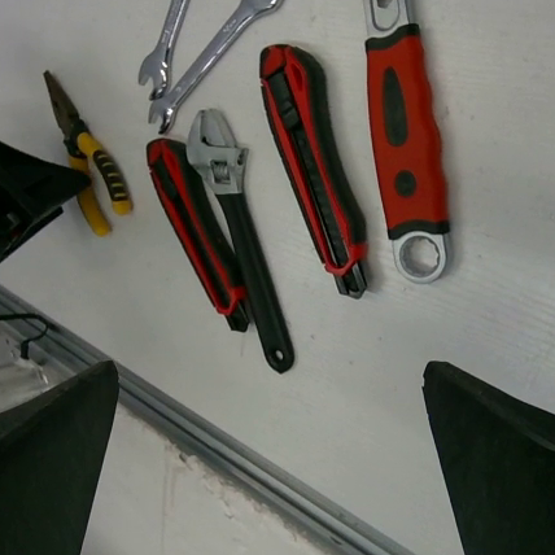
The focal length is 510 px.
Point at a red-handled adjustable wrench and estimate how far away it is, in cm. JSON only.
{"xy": [402, 121], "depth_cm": 26.4}
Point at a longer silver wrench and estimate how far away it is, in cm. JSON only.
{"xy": [261, 0], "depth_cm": 31.5}
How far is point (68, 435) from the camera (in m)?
0.114
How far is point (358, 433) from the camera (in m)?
0.336
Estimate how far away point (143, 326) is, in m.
0.456
